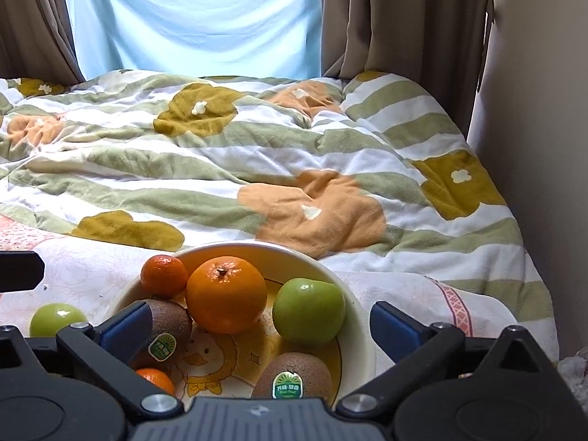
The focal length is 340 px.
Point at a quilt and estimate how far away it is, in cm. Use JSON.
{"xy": [207, 162], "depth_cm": 77.0}
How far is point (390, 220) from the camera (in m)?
0.610
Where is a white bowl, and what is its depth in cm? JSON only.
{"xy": [358, 354], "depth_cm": 22.3}
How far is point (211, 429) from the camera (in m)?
0.049
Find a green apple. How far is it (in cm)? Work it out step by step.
Location: (308, 310)
Edge pixels: (273, 305), (345, 319)
Span in the image = √((345 - 273)² + (319 - 305)²) = 73 px
Actual span ≈ 5.3 cm
Distance = focal length × actual span / span in the image = 340 × 5.3 / 73 = 24.7 cm
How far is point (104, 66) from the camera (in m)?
1.426
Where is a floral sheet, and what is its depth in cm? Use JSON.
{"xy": [79, 272], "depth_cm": 32.0}
